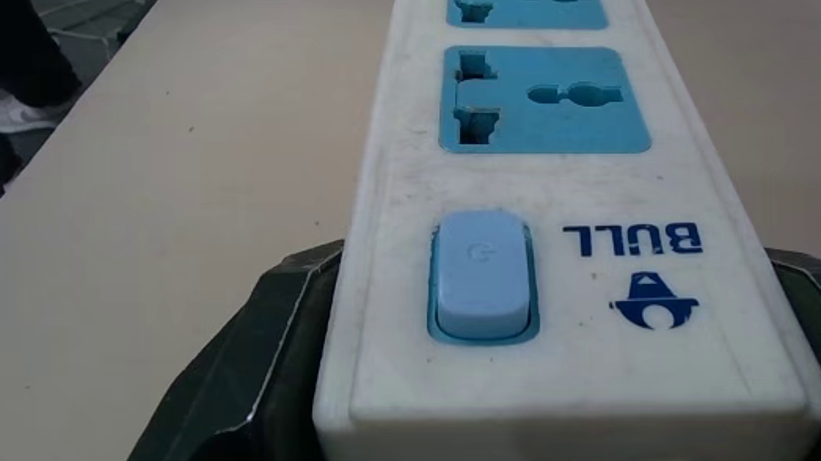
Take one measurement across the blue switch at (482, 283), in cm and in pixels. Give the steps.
Physical size ≈ 1.6 cm
Opposite edges: (482, 210), (482, 344)
Size in the image = 344 - 210 = 134 px
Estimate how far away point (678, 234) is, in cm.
7.6
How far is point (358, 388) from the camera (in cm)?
6.1
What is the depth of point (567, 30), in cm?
11.6
